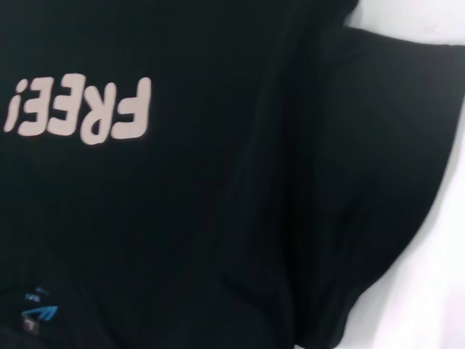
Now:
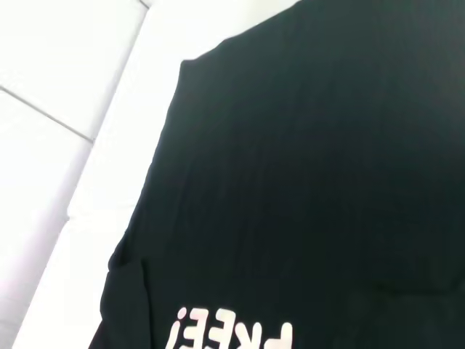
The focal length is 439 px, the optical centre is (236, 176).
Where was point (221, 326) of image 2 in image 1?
[69, 93]
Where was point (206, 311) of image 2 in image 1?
[50, 79]
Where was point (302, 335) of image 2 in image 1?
[161, 89]
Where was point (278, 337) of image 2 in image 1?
[134, 95]
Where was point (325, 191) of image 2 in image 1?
out of view
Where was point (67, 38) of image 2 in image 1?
out of view
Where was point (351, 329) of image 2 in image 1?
[215, 74]
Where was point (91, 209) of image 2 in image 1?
out of view
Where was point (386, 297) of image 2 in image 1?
[256, 33]
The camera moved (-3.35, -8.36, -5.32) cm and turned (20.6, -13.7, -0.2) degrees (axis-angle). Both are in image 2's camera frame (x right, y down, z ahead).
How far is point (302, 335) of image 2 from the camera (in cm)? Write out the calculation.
Match in image 1: (161, 89)
Lens distortion: small
Corrected for the turn = (161, 89) rotated by (-20.6, 13.7, 0.2) degrees = (268, 249)
Shift in y = 249 − 335 = -86 px
Pixels from centre = 249 − 176 = 73 px
Depth = (focal length × move down − pixels from centre × move ahead) / shift = (439 × (-8.36) − 73 × (-5.32)) / (-86) = (-3670.04 − (-388.36)) / (-86) = -3281.68 / (-86) = 38.2 cm
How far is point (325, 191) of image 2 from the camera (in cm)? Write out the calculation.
Match in image 1: out of view, so can't triangulate
Depth ≈ 44.8 cm
